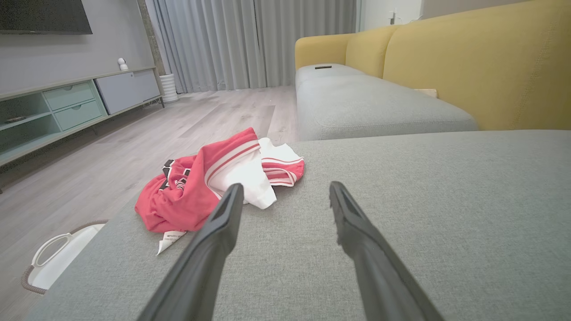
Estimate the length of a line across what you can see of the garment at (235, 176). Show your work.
Real size ≈ 27.7 cm
Edges: (139, 214), (294, 153)
Apparent size = sqrt((294 - 139)^2 + (214 - 153)^2) = 167 px
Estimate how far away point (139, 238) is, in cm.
28.4
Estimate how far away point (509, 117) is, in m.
0.650
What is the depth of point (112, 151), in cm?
161.2
